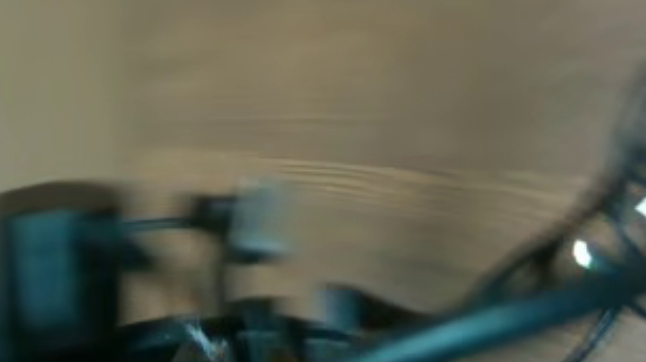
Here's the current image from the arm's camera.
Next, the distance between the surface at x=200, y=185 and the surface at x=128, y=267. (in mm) 536 millimetres
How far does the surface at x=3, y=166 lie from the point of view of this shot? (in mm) 848 millimetres
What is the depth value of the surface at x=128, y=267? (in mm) 292 millimetres
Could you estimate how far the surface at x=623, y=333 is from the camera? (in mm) 445 millimetres
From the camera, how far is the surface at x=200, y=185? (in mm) 823 millimetres
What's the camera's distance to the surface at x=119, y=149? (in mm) 952 millimetres
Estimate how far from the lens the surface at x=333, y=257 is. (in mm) 641 millimetres
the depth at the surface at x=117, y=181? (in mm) 931 millimetres
